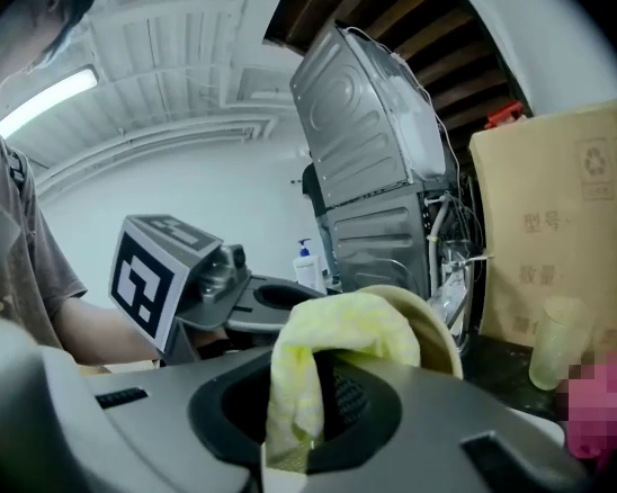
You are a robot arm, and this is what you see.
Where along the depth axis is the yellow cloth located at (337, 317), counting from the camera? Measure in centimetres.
Depth: 8.6 centimetres.
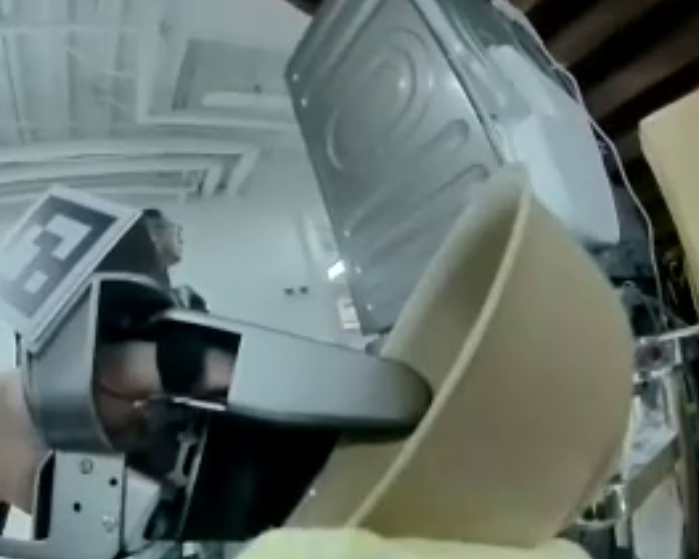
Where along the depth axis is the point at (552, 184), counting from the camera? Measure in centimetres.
Depth: 63.1 centimetres.
